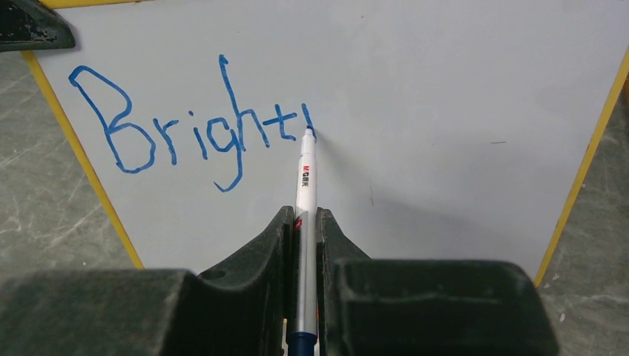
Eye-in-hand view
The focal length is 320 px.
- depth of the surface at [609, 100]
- 0.203 metres
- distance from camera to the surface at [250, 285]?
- 0.063 metres
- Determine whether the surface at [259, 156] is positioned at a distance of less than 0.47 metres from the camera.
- Yes
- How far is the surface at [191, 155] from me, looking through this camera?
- 0.212 metres
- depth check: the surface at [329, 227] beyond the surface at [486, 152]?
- No
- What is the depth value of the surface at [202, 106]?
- 0.195 metres
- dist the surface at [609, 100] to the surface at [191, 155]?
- 0.272 metres
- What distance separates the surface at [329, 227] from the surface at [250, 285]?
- 0.058 metres
